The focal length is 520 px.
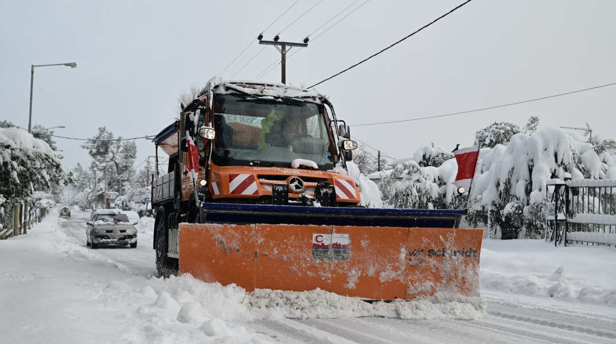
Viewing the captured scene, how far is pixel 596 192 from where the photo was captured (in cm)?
1644

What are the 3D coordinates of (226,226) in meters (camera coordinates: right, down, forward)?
(-0.92, 0.62, 5.93)

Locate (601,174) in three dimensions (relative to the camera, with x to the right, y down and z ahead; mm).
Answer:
(10314, 91, 18422)

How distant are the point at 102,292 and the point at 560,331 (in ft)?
16.7

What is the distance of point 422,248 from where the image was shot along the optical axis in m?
6.33

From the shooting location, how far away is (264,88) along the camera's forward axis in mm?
7918

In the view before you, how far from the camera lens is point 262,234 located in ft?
19.6

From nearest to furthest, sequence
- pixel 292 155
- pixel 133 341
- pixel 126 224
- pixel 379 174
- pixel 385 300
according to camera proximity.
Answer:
1. pixel 133 341
2. pixel 385 300
3. pixel 292 155
4. pixel 126 224
5. pixel 379 174

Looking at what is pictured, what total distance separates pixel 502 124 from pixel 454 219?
1522 inches

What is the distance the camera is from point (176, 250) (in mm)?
8555

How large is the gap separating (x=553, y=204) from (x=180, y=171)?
1043 cm

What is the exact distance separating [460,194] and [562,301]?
2.38 meters

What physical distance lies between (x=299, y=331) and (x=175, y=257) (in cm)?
407

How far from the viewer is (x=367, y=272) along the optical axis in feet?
20.3

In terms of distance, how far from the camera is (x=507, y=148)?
19969 mm

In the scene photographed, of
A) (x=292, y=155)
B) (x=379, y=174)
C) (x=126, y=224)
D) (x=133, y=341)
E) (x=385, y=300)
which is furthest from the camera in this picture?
(x=379, y=174)

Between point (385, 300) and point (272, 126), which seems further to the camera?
point (272, 126)

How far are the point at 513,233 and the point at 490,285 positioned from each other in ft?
36.2

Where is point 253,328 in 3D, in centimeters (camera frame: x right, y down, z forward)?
(-54, 157, 524)

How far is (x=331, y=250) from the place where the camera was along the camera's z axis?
6.12 m

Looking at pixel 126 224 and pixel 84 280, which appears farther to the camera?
pixel 126 224

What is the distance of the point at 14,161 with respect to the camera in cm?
1335

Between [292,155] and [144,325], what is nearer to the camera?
[144,325]
